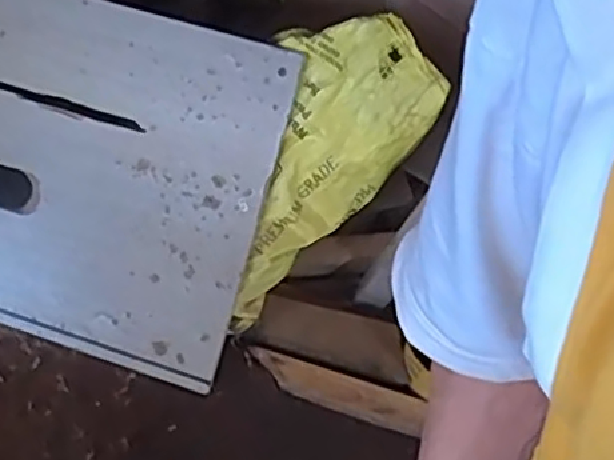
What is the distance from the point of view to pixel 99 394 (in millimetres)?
1286

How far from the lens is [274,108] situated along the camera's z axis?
1.26 meters

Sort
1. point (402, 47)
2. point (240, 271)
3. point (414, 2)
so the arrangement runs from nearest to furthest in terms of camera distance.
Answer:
point (402, 47) < point (240, 271) < point (414, 2)

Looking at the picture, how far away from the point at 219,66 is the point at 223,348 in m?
0.47

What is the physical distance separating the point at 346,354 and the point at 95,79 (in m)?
0.64

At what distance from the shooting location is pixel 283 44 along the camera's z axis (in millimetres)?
1269

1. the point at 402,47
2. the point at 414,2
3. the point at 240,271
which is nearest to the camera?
the point at 402,47

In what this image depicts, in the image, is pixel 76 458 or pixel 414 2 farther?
pixel 414 2

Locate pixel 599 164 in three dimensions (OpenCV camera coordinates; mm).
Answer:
(88, -20, 243)

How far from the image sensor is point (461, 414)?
45.2 cm

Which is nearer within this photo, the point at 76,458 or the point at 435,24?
the point at 76,458

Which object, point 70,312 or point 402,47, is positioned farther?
point 70,312

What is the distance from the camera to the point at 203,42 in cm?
125.7

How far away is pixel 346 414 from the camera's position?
1.33 metres

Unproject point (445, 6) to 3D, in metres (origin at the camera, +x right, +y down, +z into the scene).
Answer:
(0.283, -0.462, 1.623)

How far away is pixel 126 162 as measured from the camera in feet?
4.28

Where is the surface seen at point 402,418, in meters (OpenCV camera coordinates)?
(0.157, 0.312, 1.327)

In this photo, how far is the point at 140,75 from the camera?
1.29 metres

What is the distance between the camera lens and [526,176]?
0.30m

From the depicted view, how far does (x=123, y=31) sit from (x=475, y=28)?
108.5 centimetres

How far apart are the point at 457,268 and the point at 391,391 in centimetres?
100.7

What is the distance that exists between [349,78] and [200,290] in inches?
16.66

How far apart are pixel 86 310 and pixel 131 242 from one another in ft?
0.47
